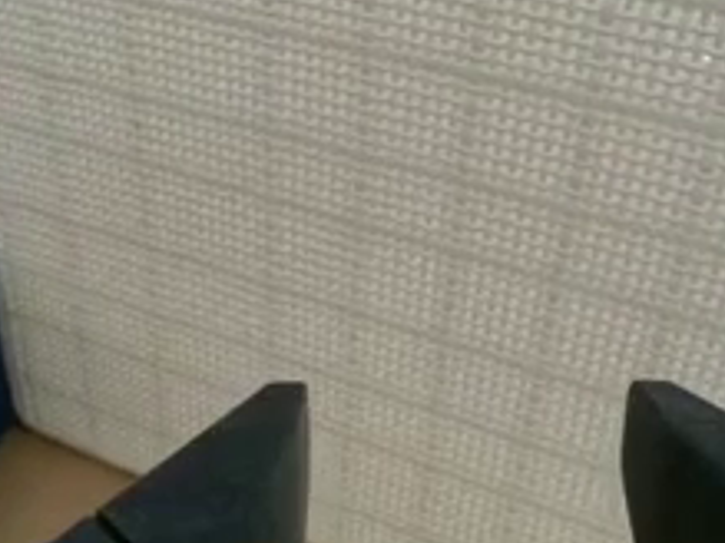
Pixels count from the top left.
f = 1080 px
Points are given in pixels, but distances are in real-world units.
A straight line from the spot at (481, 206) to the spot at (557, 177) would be 2.1 centimeters long.
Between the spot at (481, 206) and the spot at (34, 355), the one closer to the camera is the spot at (481, 206).
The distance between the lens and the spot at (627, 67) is 23.0 centimeters.
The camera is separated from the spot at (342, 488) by 32.9 centimeters.
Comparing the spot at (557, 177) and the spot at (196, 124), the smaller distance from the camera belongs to the spot at (557, 177).
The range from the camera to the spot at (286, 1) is 25.9 centimeters.
